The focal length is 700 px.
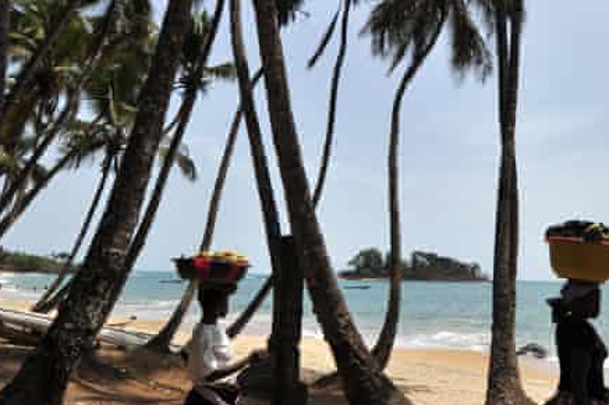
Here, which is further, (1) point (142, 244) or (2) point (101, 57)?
(2) point (101, 57)

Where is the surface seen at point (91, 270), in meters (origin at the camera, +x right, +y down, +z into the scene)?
(-1.77, 0.58, 6.39)

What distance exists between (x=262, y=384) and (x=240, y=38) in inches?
253

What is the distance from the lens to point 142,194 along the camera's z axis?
670 centimetres

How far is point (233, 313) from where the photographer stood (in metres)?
63.5

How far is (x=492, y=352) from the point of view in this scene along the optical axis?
966cm

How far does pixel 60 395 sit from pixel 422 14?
13.0m

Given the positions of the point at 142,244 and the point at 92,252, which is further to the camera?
the point at 142,244

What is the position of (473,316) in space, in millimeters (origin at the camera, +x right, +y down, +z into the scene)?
(14617, 9931, 59747)

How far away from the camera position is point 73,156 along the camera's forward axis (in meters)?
27.0

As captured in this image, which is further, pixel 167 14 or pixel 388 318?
pixel 388 318

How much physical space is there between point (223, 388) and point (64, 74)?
19.7 m

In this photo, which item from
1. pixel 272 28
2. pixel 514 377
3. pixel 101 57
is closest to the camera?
pixel 272 28

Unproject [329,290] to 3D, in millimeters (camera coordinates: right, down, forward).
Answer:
(261, 851, 6907)

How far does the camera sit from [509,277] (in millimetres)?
9907

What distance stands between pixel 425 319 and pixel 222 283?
5278cm

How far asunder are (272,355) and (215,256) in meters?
5.91

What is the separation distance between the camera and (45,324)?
15854 millimetres

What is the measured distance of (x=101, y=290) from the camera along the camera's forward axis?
6392mm

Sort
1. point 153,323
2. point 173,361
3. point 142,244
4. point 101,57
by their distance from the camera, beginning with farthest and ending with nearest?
point 153,323 → point 101,57 → point 142,244 → point 173,361

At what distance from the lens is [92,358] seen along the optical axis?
39.8ft

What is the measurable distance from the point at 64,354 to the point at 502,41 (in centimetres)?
778

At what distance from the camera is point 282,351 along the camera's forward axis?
10.0 meters
